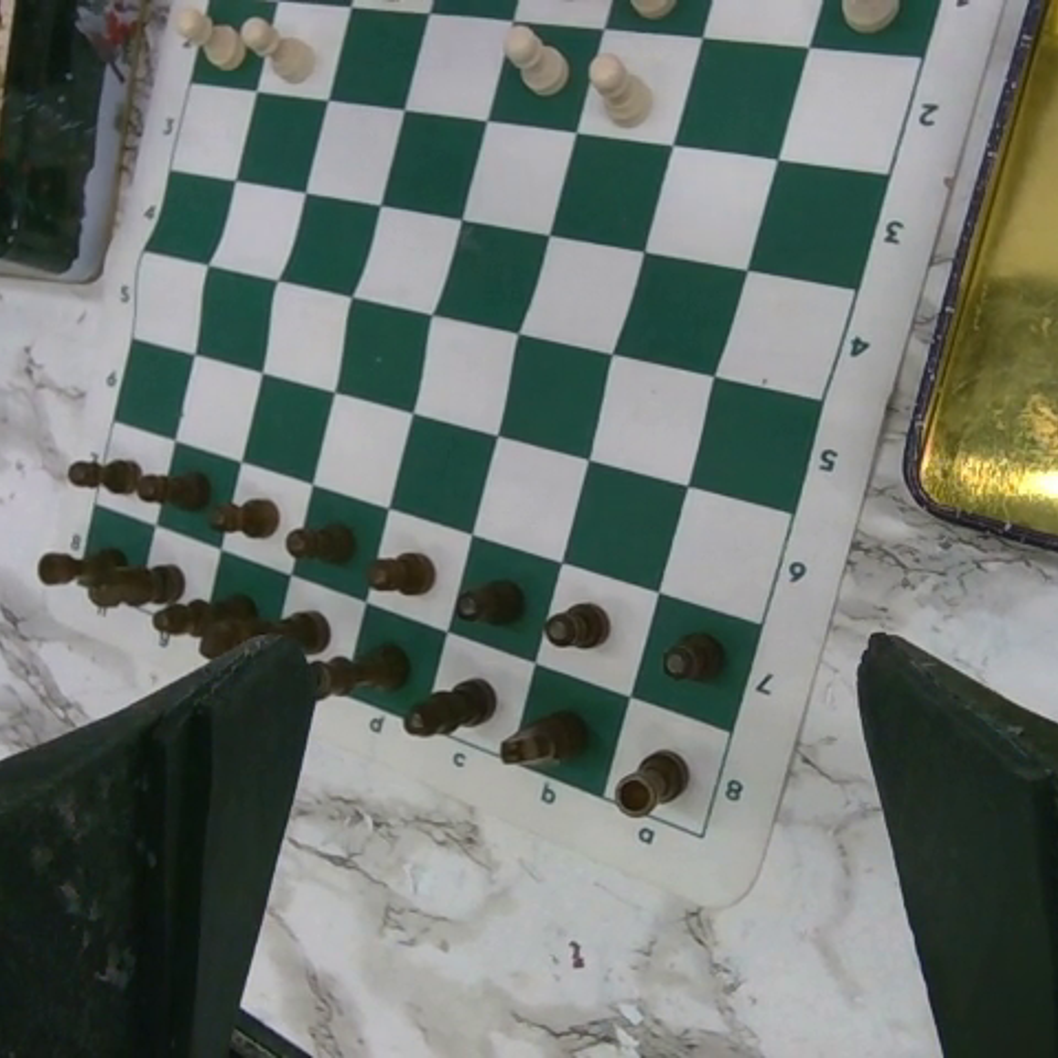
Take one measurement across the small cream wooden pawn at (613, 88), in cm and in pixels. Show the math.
Actual size ≈ 2.5 cm
Edges: (591, 66), (644, 119)
Size in the image = √((644 − 591)² + (119 − 66)²) = 75 px
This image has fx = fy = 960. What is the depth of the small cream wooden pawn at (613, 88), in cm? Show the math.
Distance from the camera = focal length × actual size ÷ size in the image = 960 × 2.5 ÷ 75 = 32.0 cm
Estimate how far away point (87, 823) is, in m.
0.087
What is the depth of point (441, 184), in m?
0.357
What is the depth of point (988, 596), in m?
0.288
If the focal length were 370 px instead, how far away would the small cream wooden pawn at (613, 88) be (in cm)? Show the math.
Distance from the camera = focal length × actual size ÷ size in the image = 370 × 2.5 ÷ 75 = 12.3 cm
